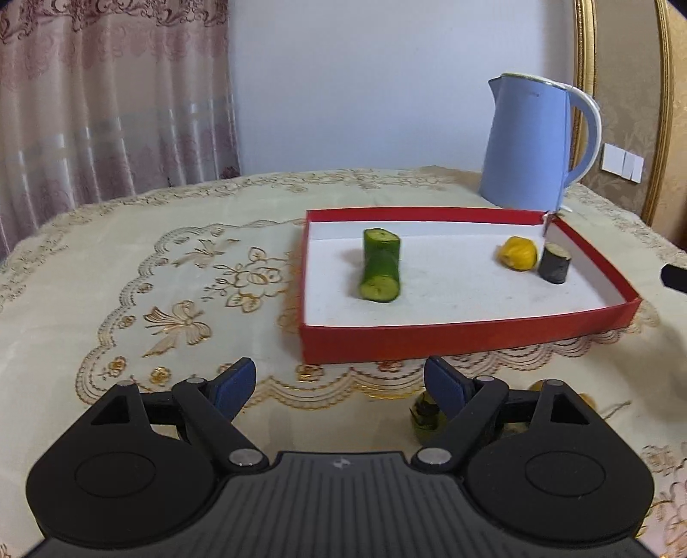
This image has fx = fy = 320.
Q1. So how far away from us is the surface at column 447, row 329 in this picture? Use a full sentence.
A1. From the lens, the surface at column 447, row 329 is about 19.1 centimetres away.

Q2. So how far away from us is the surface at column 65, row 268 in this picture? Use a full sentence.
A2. From the lens, the surface at column 65, row 268 is about 31.1 centimetres away.

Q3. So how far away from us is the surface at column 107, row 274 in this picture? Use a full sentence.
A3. From the lens, the surface at column 107, row 274 is about 29.9 centimetres away.

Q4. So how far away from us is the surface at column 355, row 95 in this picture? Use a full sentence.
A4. From the lens, the surface at column 355, row 95 is about 100.5 centimetres away.

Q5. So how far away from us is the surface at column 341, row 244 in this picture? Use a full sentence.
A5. From the lens, the surface at column 341, row 244 is about 34.0 centimetres away.

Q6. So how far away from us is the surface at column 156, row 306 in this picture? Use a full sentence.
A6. From the lens, the surface at column 156, row 306 is about 25.4 centimetres away.

